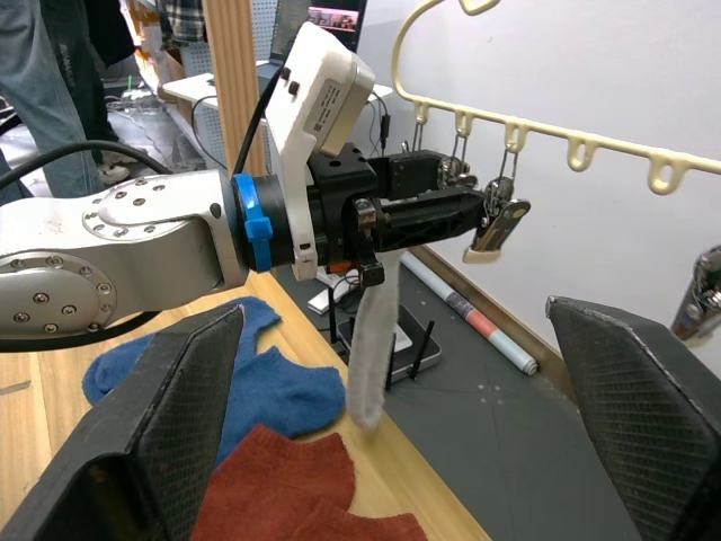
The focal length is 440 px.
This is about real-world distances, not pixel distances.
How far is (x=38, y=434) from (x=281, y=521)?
201 millimetres

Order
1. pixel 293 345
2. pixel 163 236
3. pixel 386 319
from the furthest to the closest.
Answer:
pixel 293 345
pixel 386 319
pixel 163 236

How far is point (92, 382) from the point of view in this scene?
371mm

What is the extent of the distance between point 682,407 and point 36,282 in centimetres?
20.6

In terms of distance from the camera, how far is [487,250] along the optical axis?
244 millimetres

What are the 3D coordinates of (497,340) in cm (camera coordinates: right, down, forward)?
(40.1, 20.9, 129.1)

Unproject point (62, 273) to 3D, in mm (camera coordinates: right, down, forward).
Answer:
(-119, 1, 175)

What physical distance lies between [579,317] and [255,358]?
0.344 metres

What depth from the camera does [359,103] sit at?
0.181 m

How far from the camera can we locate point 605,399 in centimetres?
8.1

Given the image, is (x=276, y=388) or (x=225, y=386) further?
(x=276, y=388)

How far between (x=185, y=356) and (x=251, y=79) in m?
0.483

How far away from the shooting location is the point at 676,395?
0.209ft

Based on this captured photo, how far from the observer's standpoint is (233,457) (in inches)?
12.73

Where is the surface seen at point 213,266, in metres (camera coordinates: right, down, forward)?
(-0.070, -0.001, 0.209)

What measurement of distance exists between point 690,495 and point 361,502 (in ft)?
0.899

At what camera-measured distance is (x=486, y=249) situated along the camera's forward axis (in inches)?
9.55

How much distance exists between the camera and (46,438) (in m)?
0.330

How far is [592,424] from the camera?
0.286 ft

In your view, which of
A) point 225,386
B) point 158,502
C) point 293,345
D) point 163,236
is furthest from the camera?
point 293,345

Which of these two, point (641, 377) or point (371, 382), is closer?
point (641, 377)

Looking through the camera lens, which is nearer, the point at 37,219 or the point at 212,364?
the point at 212,364

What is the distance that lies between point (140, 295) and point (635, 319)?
187 millimetres
